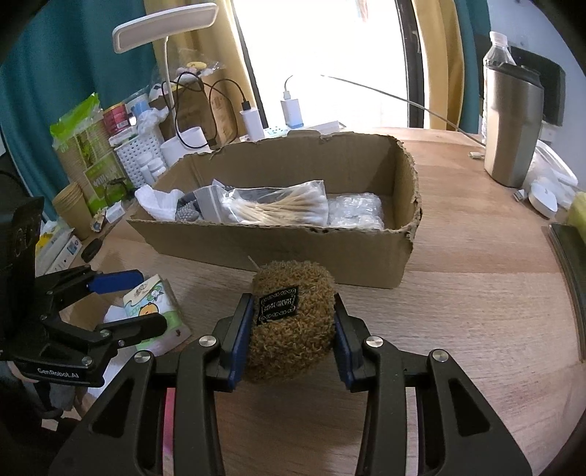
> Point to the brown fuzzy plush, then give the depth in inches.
(291, 319), 4in
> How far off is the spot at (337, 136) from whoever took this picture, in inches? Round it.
8in
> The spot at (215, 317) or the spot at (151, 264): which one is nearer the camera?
The spot at (215, 317)
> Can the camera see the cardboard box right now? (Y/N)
Y
